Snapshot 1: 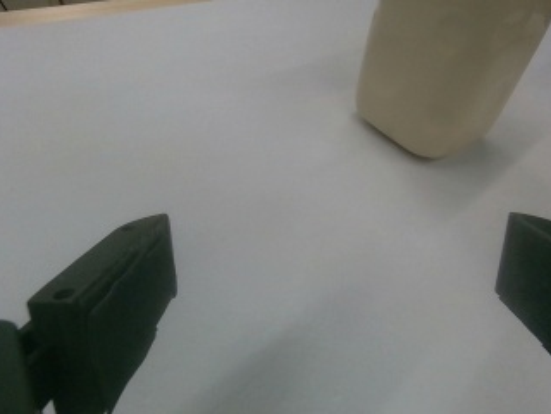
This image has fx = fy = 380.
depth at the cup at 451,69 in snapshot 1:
190 millimeters
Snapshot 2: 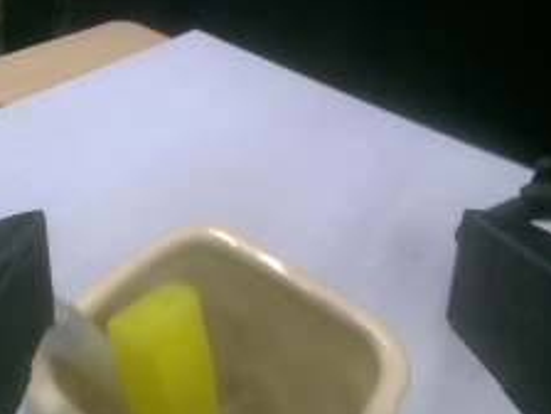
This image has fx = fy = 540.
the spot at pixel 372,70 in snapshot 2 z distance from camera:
882 millimeters
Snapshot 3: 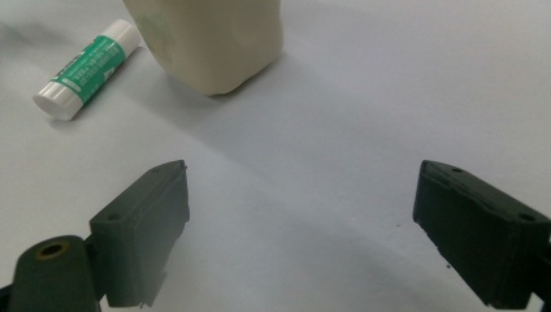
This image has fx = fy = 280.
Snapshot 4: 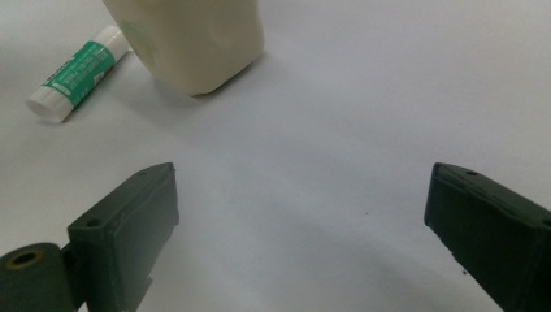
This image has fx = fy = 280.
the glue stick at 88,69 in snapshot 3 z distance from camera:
205 millimeters
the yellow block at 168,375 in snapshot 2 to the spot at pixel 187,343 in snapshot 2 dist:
9 millimeters
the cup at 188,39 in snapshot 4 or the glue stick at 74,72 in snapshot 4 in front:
The cup
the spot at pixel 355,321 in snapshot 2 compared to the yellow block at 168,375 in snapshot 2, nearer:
The yellow block at 168,375 in snapshot 2
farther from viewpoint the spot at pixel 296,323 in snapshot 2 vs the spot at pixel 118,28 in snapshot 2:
The spot at pixel 118,28 in snapshot 2
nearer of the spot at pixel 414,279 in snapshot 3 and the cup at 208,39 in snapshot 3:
The spot at pixel 414,279 in snapshot 3
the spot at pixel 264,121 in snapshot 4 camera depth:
183 millimeters
